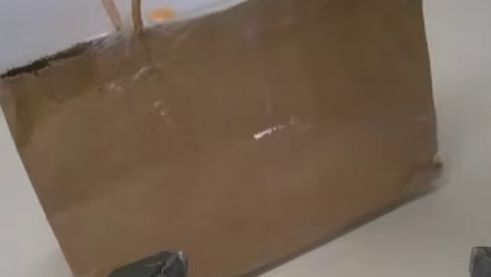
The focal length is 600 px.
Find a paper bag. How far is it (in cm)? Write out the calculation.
Position in the image: (230, 159)
Edge pixels: (40, 200), (430, 87)
Size in the image = sqrt((430 - 40)^2 + (200 - 87)^2) = 406 px
Actual size ≈ 19.9 cm
Depth = focal length * actual size / size in the image = 600 * 19.9 / 406 = 29.4 cm
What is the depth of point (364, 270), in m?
0.297
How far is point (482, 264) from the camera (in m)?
0.099
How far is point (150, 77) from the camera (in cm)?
26.9
